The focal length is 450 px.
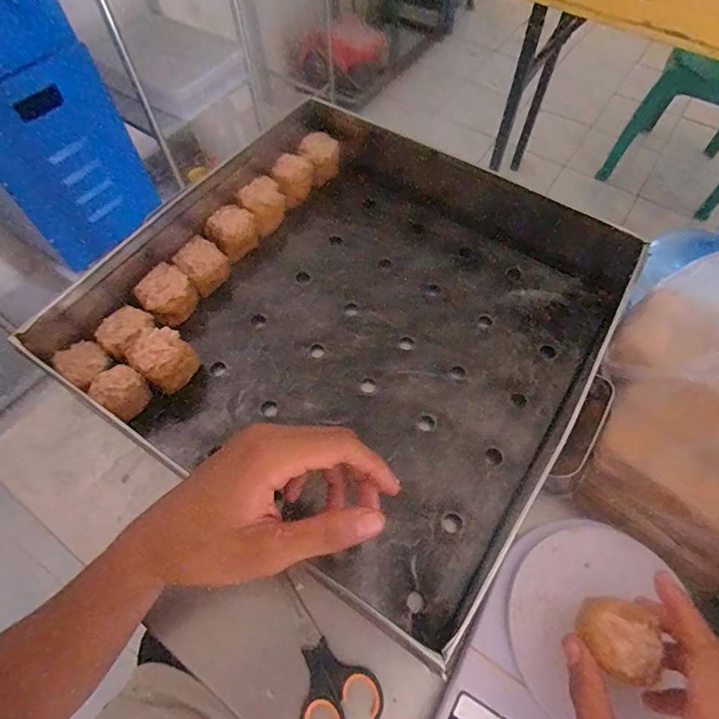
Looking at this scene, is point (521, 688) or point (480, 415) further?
point (480, 415)

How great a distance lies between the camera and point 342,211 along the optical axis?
20.94 inches

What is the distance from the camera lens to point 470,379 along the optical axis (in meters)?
0.435

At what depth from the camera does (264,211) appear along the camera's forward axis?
1.613ft

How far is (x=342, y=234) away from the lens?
52.1 centimetres

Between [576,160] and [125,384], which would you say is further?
[576,160]

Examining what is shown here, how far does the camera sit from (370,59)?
203.0 cm

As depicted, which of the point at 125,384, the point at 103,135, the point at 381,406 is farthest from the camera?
the point at 103,135

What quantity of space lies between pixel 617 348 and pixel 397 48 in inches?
90.48

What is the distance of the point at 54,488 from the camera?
1.309ft

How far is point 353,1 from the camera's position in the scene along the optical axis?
6.595ft

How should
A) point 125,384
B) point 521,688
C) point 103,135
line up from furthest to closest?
point 103,135
point 125,384
point 521,688

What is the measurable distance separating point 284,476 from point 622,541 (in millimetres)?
267

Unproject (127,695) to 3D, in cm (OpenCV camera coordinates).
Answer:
(-23.7, 34.3, 45.9)

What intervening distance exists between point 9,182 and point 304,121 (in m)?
0.956

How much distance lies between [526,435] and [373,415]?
14.0 cm

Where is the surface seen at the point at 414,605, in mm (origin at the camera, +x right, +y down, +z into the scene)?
(42, 187, 335)

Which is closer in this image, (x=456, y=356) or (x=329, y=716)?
(x=329, y=716)

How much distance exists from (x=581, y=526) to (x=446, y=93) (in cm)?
228.4

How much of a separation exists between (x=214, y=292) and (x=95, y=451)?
0.192 meters

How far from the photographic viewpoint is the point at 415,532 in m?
0.364

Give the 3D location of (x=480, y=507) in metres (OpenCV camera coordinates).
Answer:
(0.102, 0.124, 0.370)

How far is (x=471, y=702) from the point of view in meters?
0.302
